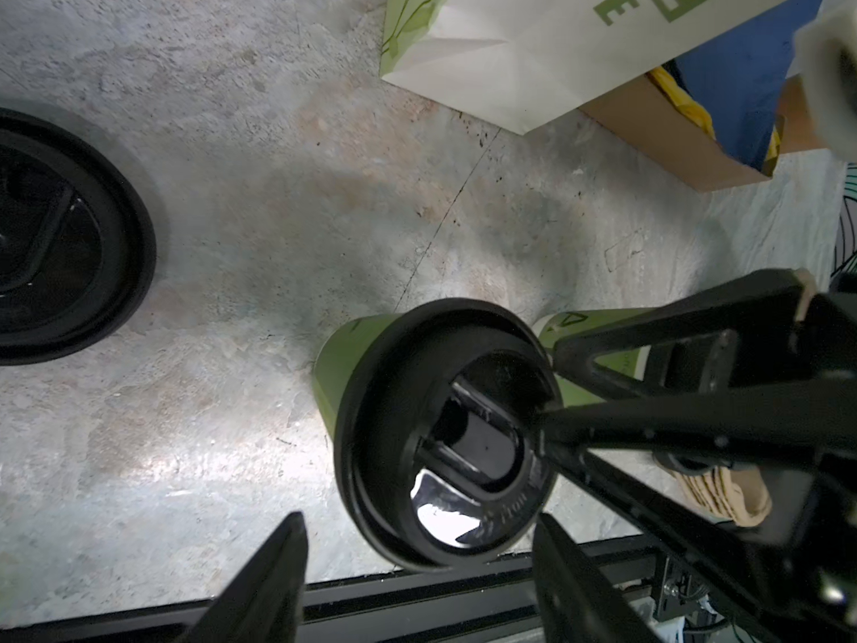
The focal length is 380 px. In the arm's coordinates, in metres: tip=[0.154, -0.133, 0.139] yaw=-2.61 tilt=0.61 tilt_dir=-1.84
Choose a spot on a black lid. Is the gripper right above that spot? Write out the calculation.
Black lid: pixel (21, 239)
Going straight down, the gripper lands at: (391, 502)
Gap right in the image ≈ -0.105 m
Gap up in the image ≈ 0.074 m
Image right, in the arm's axes = (cos(yaw), sin(yaw)) = (cos(-2.61), sin(-2.61)) = (-0.862, -0.507)
Image up, in the arm's axes = (-sin(yaw), cos(yaw)) = (0.507, -0.862)
Move = gap right × image right + gap up × image up = -0.105 × (-0.862, -0.507) + 0.074 × (0.507, -0.862) = (0.128, -0.011) m
New position = tip + move = (0.154, -0.133) + (0.128, -0.011) = (0.282, -0.144) m
Distance to move = √(0.128² + (-0.011)²) = 0.128 m
Lined up (within 0.02 m)? 0.128 ≥ 0.02, so no
